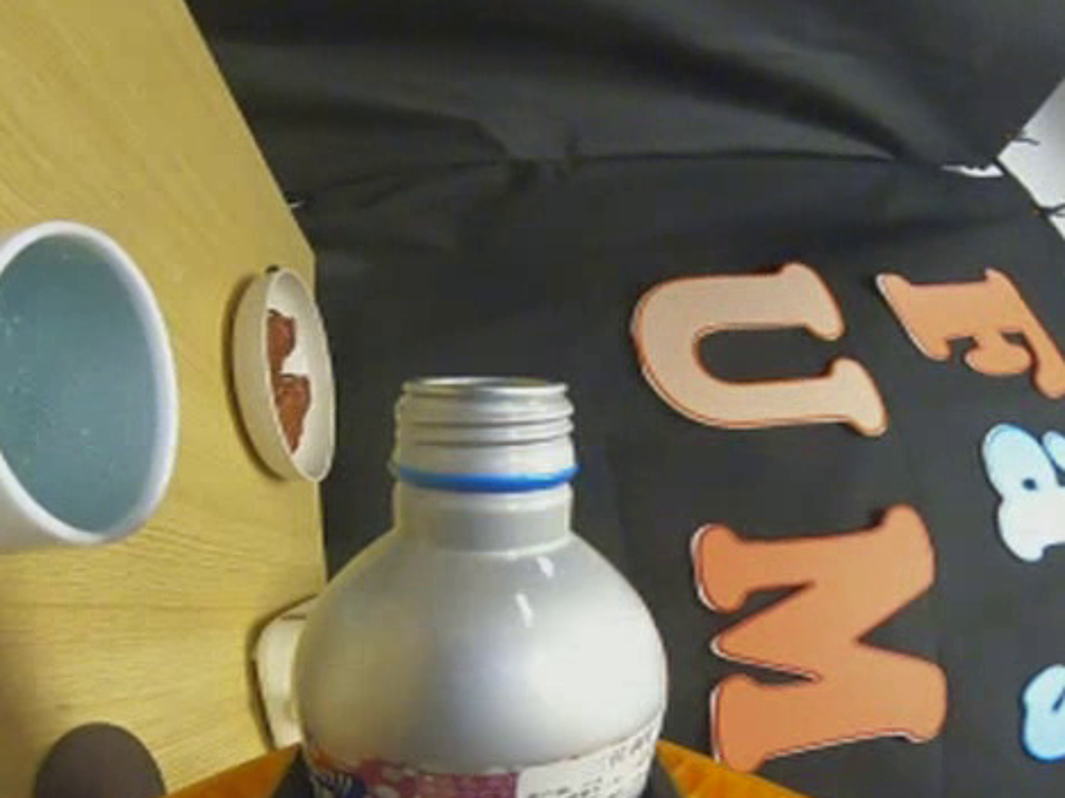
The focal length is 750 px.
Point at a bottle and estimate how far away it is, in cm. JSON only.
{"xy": [483, 665], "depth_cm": 10.1}
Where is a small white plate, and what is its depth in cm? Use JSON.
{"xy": [269, 285], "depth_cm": 48.7}
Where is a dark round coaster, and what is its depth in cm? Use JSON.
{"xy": [98, 778], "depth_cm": 24.8}
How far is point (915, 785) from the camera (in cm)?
67.7
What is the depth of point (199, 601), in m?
0.397
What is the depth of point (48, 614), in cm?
23.6
